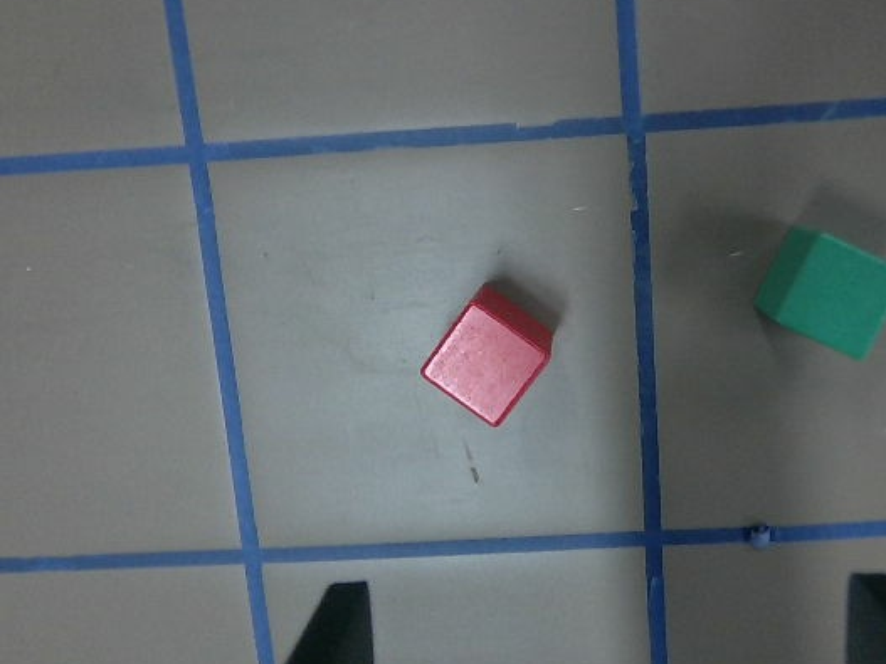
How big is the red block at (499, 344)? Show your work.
Actual size ≈ 5.9 cm
Opposite edges: (459, 400), (523, 312)
Apparent size = √((523 - 459)² + (400 - 312)²) = 109 px
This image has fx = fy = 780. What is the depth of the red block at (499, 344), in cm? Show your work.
Distance from the camera = focal length · actual size / apparent size = 780 · 5.9 / 109 = 42.2 cm
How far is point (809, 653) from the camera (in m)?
0.472
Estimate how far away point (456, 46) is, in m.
0.411
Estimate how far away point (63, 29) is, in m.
0.415
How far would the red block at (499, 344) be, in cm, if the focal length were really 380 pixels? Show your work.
Distance from the camera = focal length · actual size / apparent size = 380 · 5.9 / 109 = 20.6 cm
